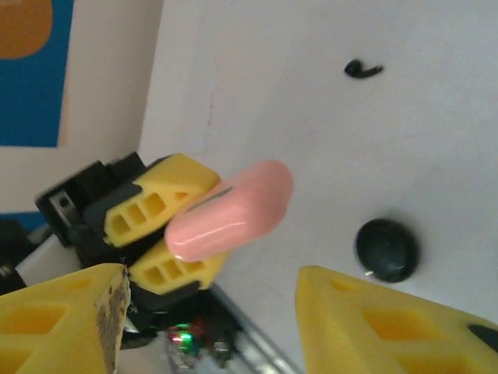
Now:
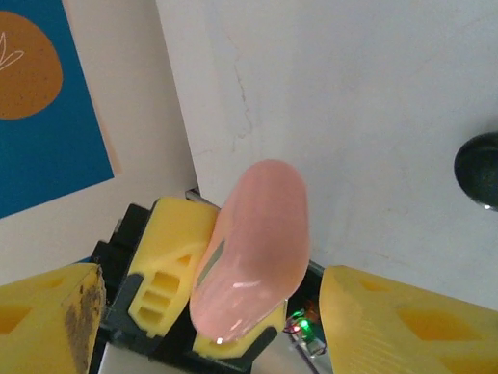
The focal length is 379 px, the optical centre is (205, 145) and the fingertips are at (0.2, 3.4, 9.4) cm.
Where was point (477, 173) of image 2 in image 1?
[370, 245]
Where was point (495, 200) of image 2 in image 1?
[376, 269]
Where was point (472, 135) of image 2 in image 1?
[376, 216]
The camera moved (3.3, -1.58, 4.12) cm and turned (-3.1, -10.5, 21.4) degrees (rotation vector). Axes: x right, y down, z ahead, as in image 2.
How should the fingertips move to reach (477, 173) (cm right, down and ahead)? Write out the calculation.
Match in image 1: (370, 245)
Lens distortion: small
Corrected for the turn = (370, 245) rotated by (3.1, 10.5, -21.4) degrees = (483, 146)
Disparity in y = 146 - 173 = -27 px
Pixels from centre = 146 - 145 = 1 px
Depth = (focal length * move down - pixels from centre * move ahead) / disparity = (379 * (-1.58) - 1 * 4.12) / (-27) = (-598.82 - 4.12) / (-27) = -602.94 / (-27) = 22.3 cm
Right of the camera ≈ 16.2 cm
Down from the camera ≈ 1.7 cm
Offset = (right, down, depth) - fingertips = (16.2, 1.7, 22.3) - (0.2, 3.4, 9.4) = (16.0, -1.7, 12.9) cm
Between the fingers? no
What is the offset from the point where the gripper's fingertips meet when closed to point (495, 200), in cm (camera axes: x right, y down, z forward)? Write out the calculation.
Match in image 1: (376, 269)
Lens distortion: small
Corrected for the turn = (376, 269) rotated by (3.1, 10.5, -21.4) degrees = (499, 169)
Disparity in y = 169 - 200 = -31 px
Pixels from centre = 169 - 145 = 24 px
Depth = (focal length * move down - pixels from centre * move ahead) / disparity = (379 * (-1.58) - 24 * 4.12) / (-31) = (-598.82 - 98.88) / (-31) = -697.7 / (-31) = 22.5 cm
Right of the camera ≈ 17.5 cm
Down from the camera ≈ 3.4 cm
Offset = (right, down, depth) - fingertips = (17.5, 3.4, 22.5) - (0.2, 3.4, 9.4) = (17.3, 0.0, 13.1) cm
Between the fingers? no
